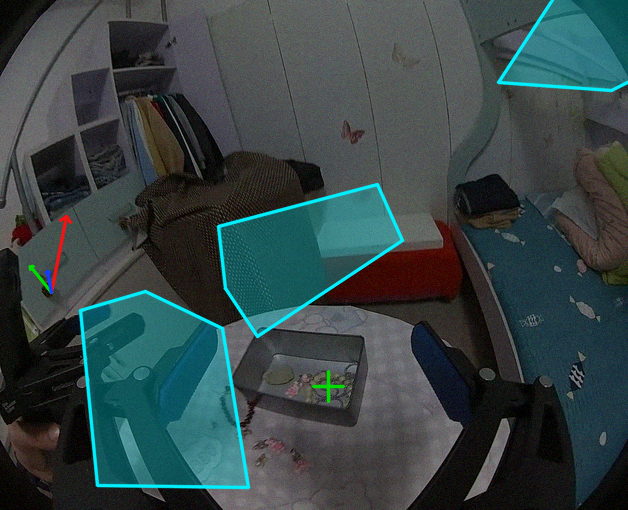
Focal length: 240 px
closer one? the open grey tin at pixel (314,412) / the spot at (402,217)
Closer: the open grey tin at pixel (314,412)
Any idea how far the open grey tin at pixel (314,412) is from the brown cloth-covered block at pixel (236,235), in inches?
Roughly 21.4 inches.
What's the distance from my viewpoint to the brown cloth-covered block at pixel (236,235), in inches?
Roughly 26.1 inches.
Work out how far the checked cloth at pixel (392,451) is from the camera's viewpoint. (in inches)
I'd estimate 7.4 inches.
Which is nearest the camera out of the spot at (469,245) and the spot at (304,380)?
The spot at (304,380) is closer.
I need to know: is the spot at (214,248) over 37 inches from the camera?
no
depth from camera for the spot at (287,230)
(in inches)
Approximately 35.3 inches.
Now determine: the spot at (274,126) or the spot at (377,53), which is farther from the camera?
It would be the spot at (274,126).
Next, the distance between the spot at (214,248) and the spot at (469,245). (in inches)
Around 39.9 inches.
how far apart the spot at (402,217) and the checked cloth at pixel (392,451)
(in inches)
About 48.3 inches.
